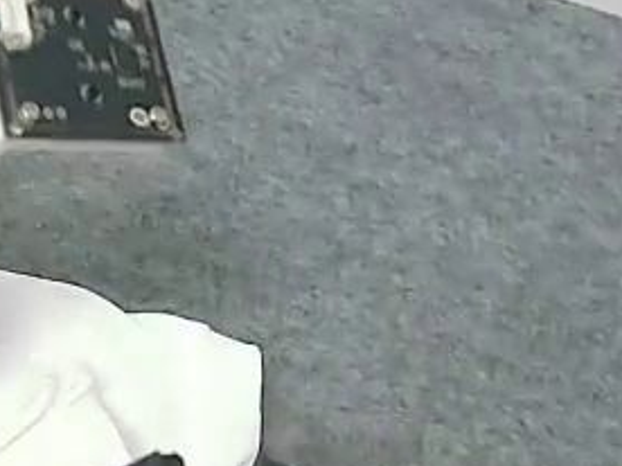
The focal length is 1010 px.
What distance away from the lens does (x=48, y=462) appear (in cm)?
32.5

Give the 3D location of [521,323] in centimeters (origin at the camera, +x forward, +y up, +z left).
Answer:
(44.0, -3.9, -9.0)

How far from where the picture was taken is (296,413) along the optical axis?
14.61 inches

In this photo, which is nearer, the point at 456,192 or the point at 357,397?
the point at 357,397

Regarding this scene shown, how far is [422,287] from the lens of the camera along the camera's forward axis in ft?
1.420

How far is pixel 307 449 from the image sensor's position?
36.3cm

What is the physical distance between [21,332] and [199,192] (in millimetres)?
105

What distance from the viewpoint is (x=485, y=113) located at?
1.699 feet

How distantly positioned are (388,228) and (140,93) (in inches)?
9.79

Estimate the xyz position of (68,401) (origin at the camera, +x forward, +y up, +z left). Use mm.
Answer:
(339, -58, 83)

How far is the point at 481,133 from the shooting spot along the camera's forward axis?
1.662 ft

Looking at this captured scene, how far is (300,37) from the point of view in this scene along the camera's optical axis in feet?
1.651

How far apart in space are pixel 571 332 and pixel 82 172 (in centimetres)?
22.0

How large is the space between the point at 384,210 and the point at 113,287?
0.132 metres

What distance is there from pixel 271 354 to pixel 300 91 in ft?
0.483

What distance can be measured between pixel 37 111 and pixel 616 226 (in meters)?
0.364

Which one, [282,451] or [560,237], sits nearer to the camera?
[282,451]

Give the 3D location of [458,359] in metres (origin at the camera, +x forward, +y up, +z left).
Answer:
(0.415, -0.052, -0.060)

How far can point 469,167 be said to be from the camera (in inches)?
19.28

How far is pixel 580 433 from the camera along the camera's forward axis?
414 mm

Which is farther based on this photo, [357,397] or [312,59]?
[312,59]
